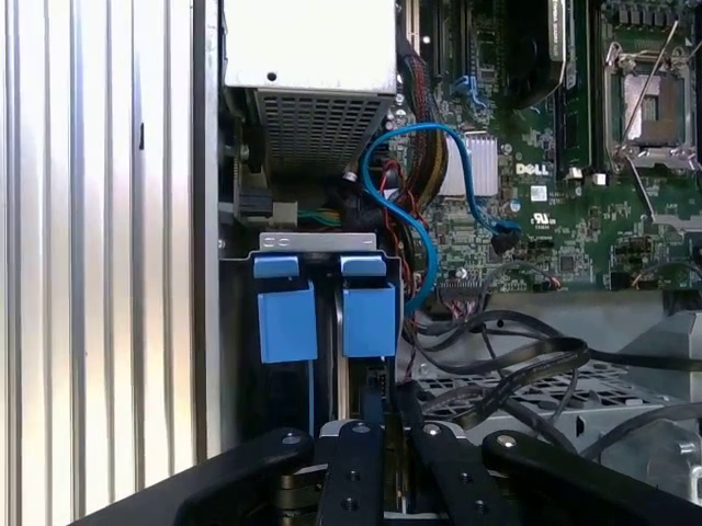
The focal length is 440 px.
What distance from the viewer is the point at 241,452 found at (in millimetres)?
97

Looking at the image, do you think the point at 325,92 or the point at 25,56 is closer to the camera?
the point at 325,92

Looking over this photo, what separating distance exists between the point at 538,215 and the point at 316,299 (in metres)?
0.22

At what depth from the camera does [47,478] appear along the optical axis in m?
0.29

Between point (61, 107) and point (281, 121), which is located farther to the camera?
point (61, 107)

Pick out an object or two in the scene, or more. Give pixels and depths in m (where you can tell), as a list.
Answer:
- blue data cable (429,259)
- green motherboard (572,207): 0.329 m

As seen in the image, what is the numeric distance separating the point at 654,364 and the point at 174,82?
14.44 inches

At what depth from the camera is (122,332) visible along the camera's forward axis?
11.65 inches

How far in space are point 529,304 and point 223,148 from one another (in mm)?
264

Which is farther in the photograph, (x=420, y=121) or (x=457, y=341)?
(x=457, y=341)

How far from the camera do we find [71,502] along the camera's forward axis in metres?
0.29

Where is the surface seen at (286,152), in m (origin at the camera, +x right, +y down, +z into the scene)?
(-0.034, -0.062, 0.233)

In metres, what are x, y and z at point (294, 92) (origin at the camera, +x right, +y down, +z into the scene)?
(-0.020, -0.063, 0.155)

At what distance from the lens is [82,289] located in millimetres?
292

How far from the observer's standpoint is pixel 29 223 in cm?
28.7

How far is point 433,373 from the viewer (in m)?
0.32

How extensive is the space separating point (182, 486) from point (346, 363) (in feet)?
0.30

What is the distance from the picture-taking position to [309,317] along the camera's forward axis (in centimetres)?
16.3
